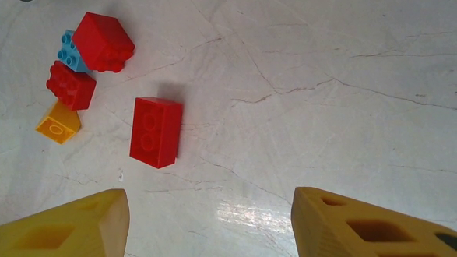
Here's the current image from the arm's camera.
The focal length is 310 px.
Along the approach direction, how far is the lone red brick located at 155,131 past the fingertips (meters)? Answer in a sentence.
The gripper's remaining advance to be level with the lone red brick located at 155,131 is 0.124 m.
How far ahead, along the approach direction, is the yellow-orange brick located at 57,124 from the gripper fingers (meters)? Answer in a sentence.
Only counting the approach direction, the yellow-orange brick located at 57,124 is forward of the fingertip plane by 0.190 m.
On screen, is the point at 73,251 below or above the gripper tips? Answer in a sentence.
The point at 73,251 appears below the gripper tips in the camera image.
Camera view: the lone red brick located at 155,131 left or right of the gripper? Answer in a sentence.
In the photo, the lone red brick located at 155,131 is found to the left of the gripper.
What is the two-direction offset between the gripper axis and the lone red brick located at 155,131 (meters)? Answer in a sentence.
To line the gripper up with the lone red brick located at 155,131 in its own frame, it should move 0.039 m to the left and 0.056 m down.
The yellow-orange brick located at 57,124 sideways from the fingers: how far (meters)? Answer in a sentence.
To line the gripper up with the yellow-orange brick located at 57,124, it needs to move 0.150 m to the left.
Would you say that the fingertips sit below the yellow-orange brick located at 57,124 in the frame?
Yes.
